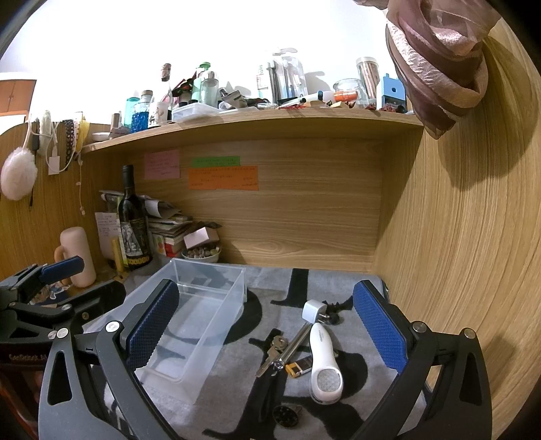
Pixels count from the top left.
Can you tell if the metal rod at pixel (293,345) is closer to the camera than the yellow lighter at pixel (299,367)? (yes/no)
No
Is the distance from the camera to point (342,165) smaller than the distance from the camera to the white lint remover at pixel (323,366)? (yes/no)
No
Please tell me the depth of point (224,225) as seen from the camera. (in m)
0.575 m
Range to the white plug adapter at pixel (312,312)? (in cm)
32.6 cm
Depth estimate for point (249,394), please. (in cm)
19.4 cm
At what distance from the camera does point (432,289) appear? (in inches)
8.1 in
